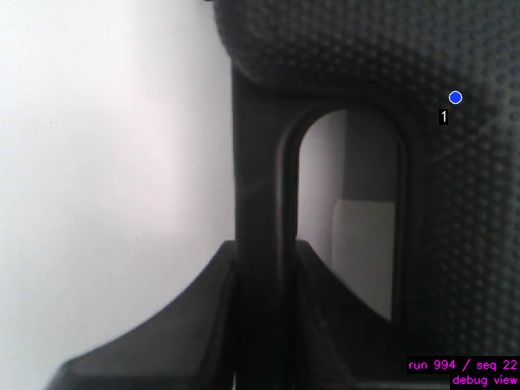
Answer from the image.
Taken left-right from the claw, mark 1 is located 1.2 inches right.
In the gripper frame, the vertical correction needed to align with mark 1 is 2.5 inches up.
